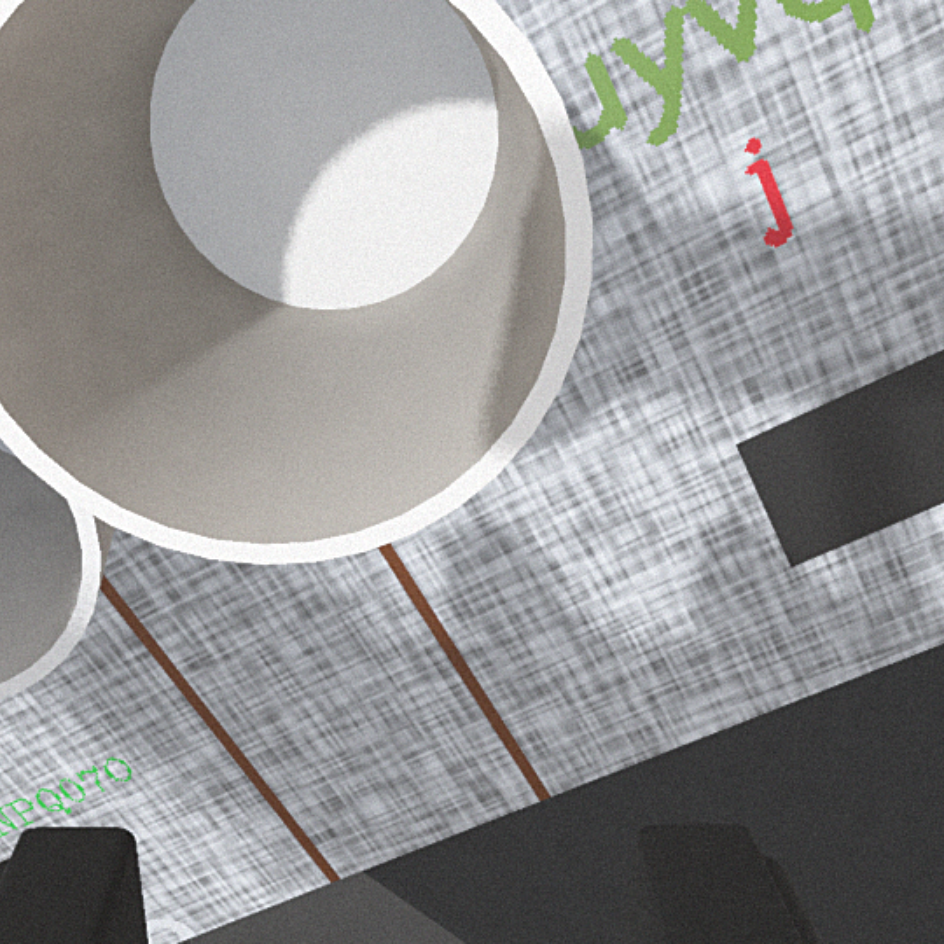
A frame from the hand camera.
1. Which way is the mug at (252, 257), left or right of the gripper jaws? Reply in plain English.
With the gripper as reference, the mug at (252, 257) sits to the left.
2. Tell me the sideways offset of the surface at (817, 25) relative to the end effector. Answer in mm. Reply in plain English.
With respect to the gripper tips, the lateral displacement of the surface at (817, 25) is 86 mm right.
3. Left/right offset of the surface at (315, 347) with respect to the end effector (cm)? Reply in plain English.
I need to move sideways to line up with the surface at (315, 347), and the move is 1.4 cm left.
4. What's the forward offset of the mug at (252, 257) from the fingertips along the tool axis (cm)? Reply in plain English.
The forward distance from the fingertips along the approach axis to the mug at (252, 257) is 15.4 cm.
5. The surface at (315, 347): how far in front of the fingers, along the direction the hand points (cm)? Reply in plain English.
Looking down the gripper's axis, the fingertips are behind the surface at (315, 347) by 12.9 cm.
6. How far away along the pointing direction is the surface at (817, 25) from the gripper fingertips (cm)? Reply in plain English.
Moving straight along its axis, the tool tip reaches the level of the surface at (817, 25) after 15.2 cm.
